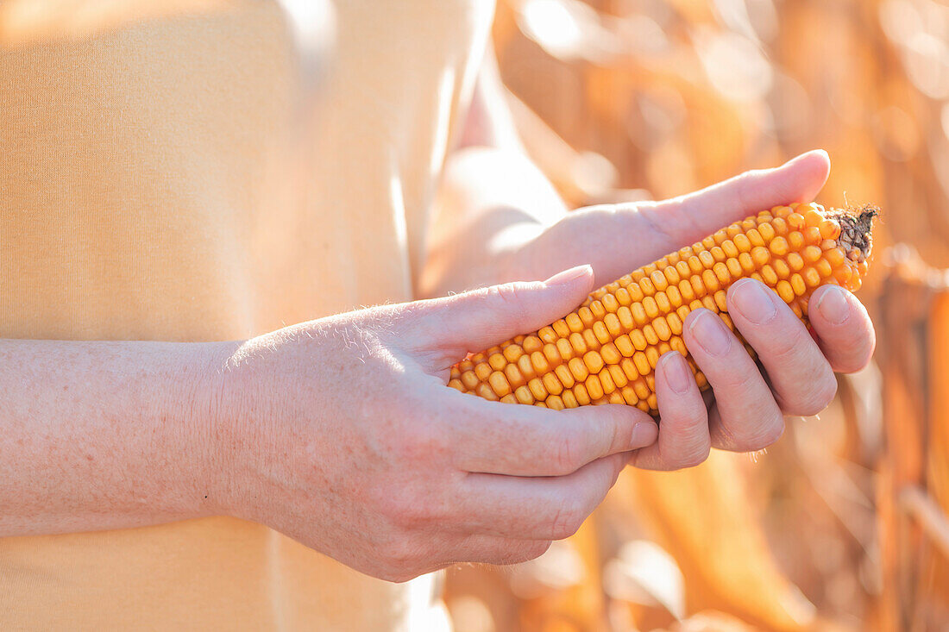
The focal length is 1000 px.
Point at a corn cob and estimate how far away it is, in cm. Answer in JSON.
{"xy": [664, 303], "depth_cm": 34.9}
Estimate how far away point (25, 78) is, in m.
0.301
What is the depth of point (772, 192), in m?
0.370
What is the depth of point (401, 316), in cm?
32.4
